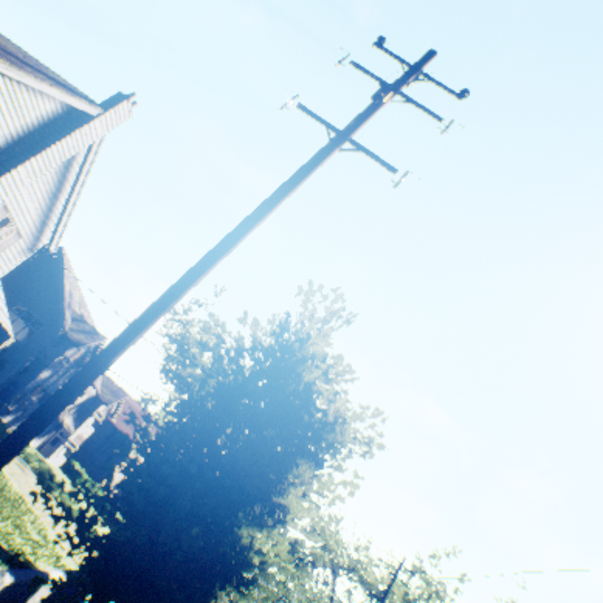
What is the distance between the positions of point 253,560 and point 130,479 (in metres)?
1.90

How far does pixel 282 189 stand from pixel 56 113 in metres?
14.8

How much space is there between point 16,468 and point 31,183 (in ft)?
53.7

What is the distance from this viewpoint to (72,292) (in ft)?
128

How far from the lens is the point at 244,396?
27.9 feet

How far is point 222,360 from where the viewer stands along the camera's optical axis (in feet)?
28.3

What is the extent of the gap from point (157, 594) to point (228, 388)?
2.97 m

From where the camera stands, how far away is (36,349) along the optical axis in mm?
34323

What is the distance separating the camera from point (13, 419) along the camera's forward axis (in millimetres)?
35074

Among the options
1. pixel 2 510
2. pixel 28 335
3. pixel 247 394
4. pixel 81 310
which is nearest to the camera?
pixel 247 394

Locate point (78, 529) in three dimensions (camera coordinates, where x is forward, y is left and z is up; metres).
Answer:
(6.68, 2.96, -2.97)

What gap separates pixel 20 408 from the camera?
35937 mm

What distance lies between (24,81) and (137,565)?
15.2 meters

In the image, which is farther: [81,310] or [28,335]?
[28,335]

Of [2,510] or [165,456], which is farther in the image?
[2,510]

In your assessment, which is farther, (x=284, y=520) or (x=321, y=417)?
(x=321, y=417)

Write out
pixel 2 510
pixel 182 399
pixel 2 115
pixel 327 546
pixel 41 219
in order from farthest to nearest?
pixel 327 546 > pixel 41 219 > pixel 2 510 > pixel 2 115 > pixel 182 399

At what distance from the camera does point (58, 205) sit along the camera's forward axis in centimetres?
2090

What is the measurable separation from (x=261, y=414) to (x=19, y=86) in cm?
1468

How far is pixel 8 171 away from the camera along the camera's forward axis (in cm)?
1681

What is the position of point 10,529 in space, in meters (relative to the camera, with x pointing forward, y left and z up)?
(18.07, 10.49, -8.09)

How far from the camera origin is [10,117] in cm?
1599

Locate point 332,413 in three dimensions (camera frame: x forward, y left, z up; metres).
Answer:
(8.50, -0.49, -1.83)
